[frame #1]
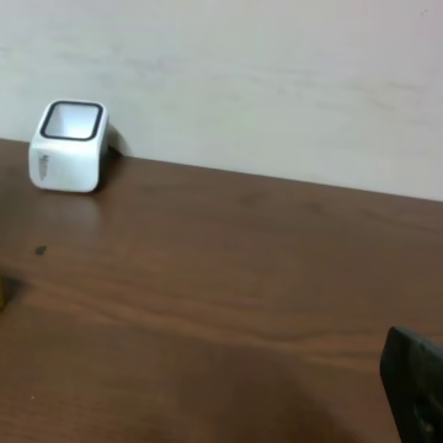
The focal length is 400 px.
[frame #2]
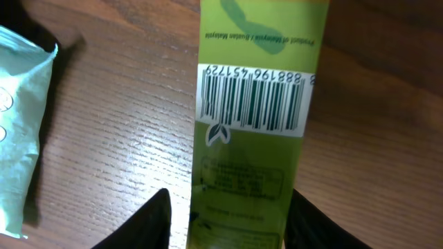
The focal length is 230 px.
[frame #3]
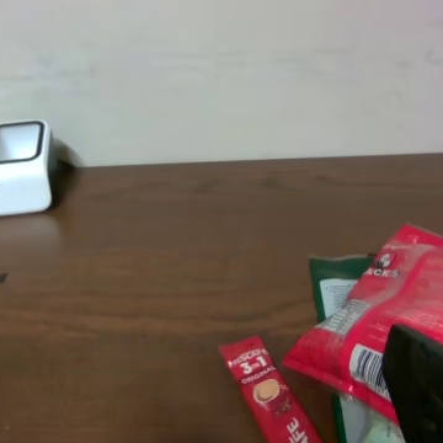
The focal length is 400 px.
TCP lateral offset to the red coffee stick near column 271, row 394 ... 0.06 meters right
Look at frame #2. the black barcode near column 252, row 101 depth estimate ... 0.07 meters
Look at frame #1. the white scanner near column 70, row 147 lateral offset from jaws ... 0.13 meters left
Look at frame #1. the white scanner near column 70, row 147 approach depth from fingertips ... 0.40 meters
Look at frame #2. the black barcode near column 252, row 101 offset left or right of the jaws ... 0.01 meters right
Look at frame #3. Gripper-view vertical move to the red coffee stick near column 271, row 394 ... Down
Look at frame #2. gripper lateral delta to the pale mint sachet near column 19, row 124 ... 0.11 meters left
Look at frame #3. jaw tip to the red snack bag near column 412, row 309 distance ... 0.20 meters
